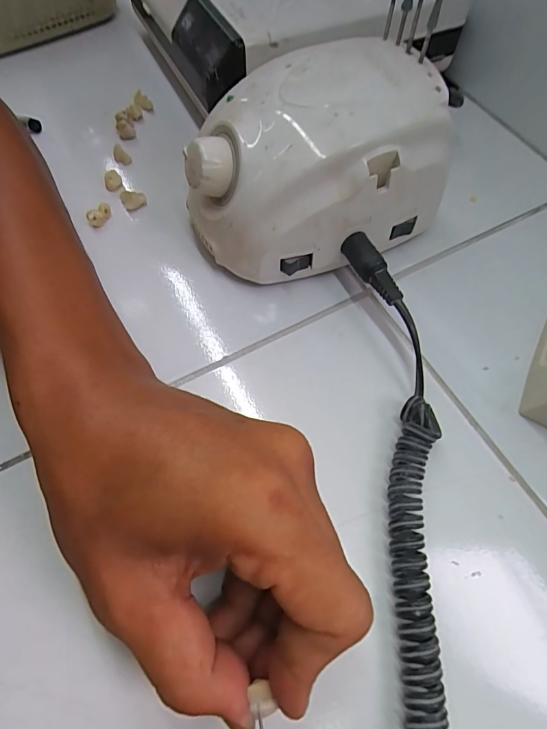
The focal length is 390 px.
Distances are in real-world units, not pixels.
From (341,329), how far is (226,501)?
0.145 m

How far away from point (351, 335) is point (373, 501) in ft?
0.305

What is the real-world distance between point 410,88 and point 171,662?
264mm

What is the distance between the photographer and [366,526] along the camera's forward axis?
181mm

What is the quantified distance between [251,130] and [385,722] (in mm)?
267

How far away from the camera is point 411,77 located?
19.7 centimetres

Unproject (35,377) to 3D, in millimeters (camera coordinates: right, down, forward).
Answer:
(-91, 5, 148)

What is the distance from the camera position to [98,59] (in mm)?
352

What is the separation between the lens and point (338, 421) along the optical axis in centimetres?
20.9

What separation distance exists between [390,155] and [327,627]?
20.2cm

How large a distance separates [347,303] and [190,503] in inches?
6.48

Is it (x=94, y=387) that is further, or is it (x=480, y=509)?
(x=480, y=509)

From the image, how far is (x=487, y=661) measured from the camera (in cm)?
16.1

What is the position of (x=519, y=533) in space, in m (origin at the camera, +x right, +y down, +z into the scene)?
(0.117, 0.080, 0.183)

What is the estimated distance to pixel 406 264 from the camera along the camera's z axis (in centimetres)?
25.0

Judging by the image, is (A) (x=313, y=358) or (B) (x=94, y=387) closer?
(B) (x=94, y=387)

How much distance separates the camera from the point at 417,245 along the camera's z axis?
25.2 cm

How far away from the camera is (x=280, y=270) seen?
224mm

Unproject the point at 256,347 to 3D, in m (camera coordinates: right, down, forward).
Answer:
(-0.010, -0.010, 0.224)

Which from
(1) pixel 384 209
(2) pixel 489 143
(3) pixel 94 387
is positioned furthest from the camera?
(2) pixel 489 143

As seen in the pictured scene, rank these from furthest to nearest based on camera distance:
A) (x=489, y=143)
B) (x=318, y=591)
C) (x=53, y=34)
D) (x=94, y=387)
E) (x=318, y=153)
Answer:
(x=53, y=34) → (x=489, y=143) → (x=318, y=153) → (x=94, y=387) → (x=318, y=591)

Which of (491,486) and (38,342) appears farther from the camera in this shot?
(491,486)

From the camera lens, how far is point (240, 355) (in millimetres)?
222
